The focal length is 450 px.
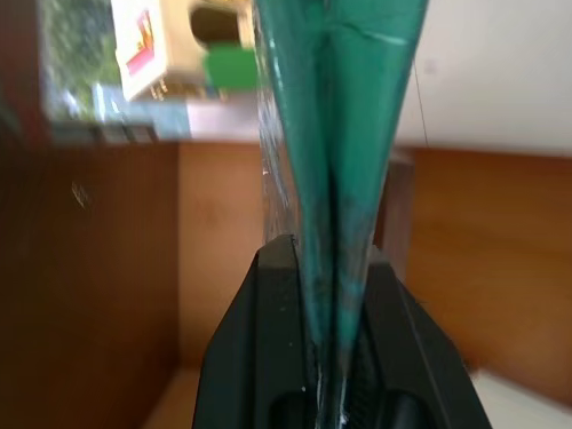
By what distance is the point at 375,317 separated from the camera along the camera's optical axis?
0.066 m

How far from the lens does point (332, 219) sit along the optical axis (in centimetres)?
6.4

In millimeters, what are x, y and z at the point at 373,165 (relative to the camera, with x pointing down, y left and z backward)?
(-7, -12, -61)

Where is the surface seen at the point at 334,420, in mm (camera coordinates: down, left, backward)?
(32, -8, -69)

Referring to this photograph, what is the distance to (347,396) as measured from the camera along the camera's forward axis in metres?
0.068

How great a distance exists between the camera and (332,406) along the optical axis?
6.9cm

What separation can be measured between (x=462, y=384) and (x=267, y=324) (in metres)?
0.028

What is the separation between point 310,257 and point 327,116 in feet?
0.066

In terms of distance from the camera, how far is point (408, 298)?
72 millimetres

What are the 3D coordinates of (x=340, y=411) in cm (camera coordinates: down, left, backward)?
(3.0, -0.8, -6.9)

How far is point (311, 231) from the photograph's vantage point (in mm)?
64

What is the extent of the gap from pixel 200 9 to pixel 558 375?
410 mm

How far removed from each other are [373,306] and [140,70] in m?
0.454

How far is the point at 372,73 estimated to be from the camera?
6.0 centimetres

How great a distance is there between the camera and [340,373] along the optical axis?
0.221 feet

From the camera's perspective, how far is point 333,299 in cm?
6.6

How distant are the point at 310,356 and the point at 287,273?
0.015 metres
